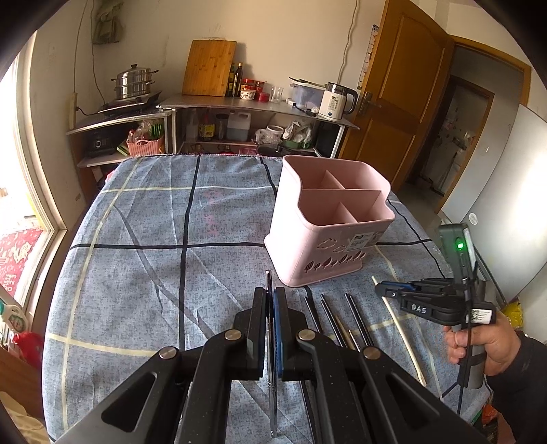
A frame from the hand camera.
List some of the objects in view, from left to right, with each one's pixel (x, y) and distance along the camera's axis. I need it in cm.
1. pink basket: [141, 148], 95.9 cm
2. dark glass bottle: [238, 74], 109.9 cm
3. white plastic jug: [239, 123], 129.7 cm
4. clear plastic storage box: [306, 96], 115.2 cm
5. pink plastic utensil holder: [328, 213], 25.8 cm
6. white electric kettle: [334, 100], 99.5 cm

